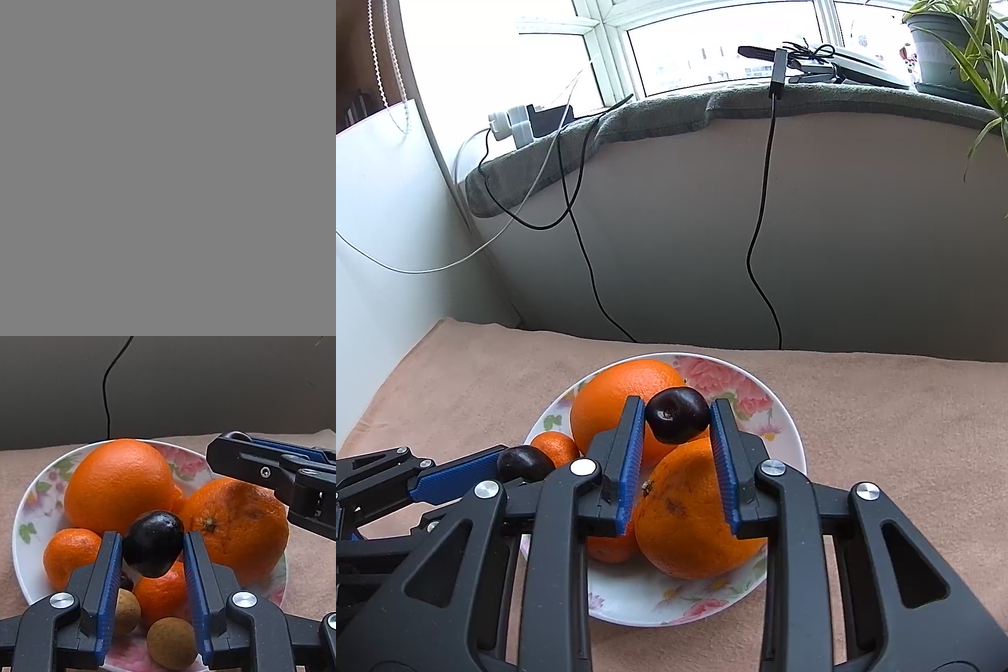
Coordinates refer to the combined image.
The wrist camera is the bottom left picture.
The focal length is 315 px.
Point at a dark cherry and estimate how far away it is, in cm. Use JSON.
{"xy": [153, 544], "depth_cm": 11.4}
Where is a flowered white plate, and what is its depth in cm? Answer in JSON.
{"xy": [25, 508], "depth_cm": 18.1}
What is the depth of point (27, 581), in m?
0.15
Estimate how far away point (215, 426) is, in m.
0.54
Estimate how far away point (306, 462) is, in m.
0.11
